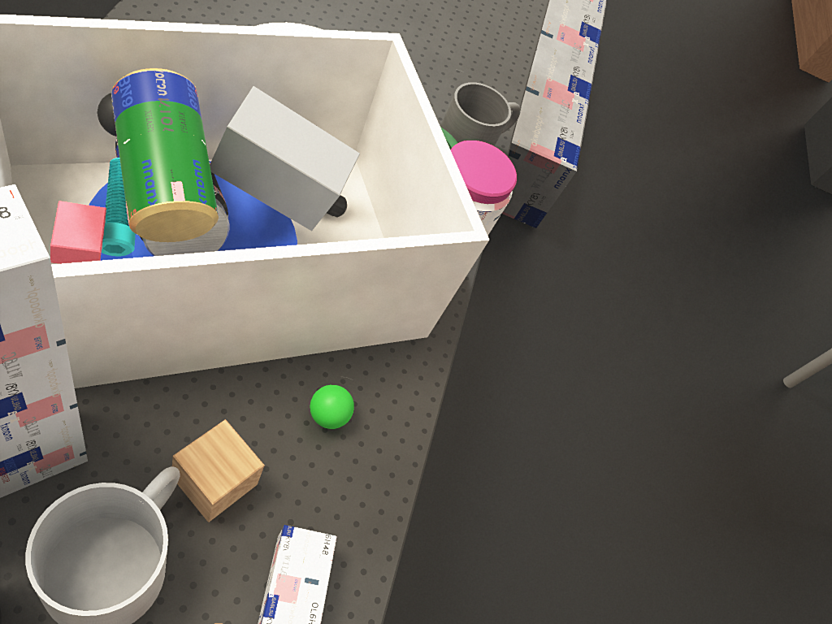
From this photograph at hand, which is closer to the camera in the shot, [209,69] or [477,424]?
[209,69]

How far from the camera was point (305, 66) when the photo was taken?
0.71 meters

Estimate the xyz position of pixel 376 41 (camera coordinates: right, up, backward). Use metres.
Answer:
(-0.039, 0.269, -0.715)

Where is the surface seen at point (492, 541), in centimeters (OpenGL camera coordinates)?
(14.1, -42.2, -132.5)

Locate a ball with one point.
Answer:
(331, 406)

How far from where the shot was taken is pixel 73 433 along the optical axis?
531mm

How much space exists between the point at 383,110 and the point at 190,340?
0.32 m

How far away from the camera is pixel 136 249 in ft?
2.28

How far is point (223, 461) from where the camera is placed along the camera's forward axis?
1.868 feet

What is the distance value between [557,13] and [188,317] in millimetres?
1679

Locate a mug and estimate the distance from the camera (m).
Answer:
(482,110), 0.910 m

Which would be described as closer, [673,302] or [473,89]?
[473,89]

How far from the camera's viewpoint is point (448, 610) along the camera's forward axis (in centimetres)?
123.5

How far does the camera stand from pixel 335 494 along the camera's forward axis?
2.084ft

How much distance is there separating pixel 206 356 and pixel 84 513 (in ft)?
0.53

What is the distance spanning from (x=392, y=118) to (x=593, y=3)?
1.53 metres

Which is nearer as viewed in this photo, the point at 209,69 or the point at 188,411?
the point at 188,411

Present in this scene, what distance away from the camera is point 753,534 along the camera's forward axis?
1508 millimetres

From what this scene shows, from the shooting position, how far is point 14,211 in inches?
14.33
